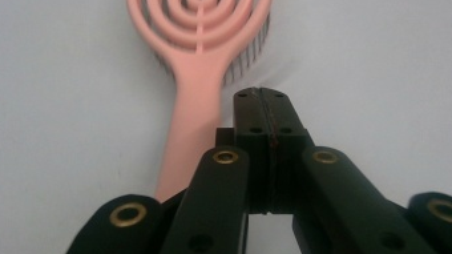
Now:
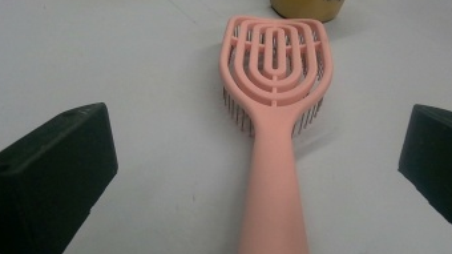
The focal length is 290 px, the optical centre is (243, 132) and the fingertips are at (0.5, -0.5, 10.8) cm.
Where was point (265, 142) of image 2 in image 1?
[185, 103]
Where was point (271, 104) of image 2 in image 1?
[196, 48]
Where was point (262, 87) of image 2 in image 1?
[184, 26]
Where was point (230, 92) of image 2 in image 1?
[145, 40]
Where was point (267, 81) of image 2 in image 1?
[189, 19]
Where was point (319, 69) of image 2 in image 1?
out of view
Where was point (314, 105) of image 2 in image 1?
[253, 40]
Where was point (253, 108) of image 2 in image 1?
[172, 59]
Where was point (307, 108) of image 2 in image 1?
[242, 47]
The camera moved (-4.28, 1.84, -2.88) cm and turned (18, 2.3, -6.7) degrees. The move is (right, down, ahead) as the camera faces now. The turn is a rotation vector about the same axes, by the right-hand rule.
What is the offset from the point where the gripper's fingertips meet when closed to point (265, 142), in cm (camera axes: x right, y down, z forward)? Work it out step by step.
Match in image 1: (185, 103)
Lens distortion: small
With the camera's turn undone = (185, 103) rotated by (-18, -2.3, 6.7) degrees = (170, 188)
Shift in x = 170 - 265 = -95 px
Pixels from centre = 170 - 243 = -73 px
Depth = (focal length * move right - pixels from centre * move ahead) / shift = (290 * (-4.28) - (-73) * (-2.88)) / (-95) = (-1241.2 - 210.24) / (-95) = -1451.44 / (-95) = 15.3 cm
Right of the camera = (x - centre x) * depth / focal length = (265 - 243) * 15.3 / 290 = 1.2 cm
Down from the camera = (y - centre y) * depth / focal length = (142 - 132) * 15.3 / 290 = 0.5 cm
Offset = (right, down, depth) - fingertips = (1.2, 0.5, 15.3) - (0.5, -0.5, 10.8) = (0.7, 1.0, 4.5) cm
Between the fingers? no
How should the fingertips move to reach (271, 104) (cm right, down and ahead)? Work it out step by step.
Match in image 1: (196, 48)
Lens distortion: small
With the camera's turn undone = (196, 48) rotated by (-18, -2.3, 6.7) degrees = (191, 136)
Shift in x = 191 - 271 = -80 px
Pixels from centre = 191 - 243 = -52 px
Depth = (focal length * move right - pixels from centre * move ahead) / shift = (290 * (-4.28) - (-52) * (-2.88)) / (-80) = (-1241.2 - 149.76) / (-80) = -1390.96 / (-80) = 17.4 cm
Right of the camera = (x - centre x) * depth / focal length = (271 - 243) * 17.4 / 290 = 1.7 cm
Down from the camera = (y - centre y) * depth / focal length = (104 - 132) * 17.4 / 290 = -1.7 cm
Offset = (right, down, depth) - fingertips = (1.7, -1.7, 17.4) - (0.5, -0.5, 10.8) = (1.2, -1.2, 6.6) cm
Between the fingers? no
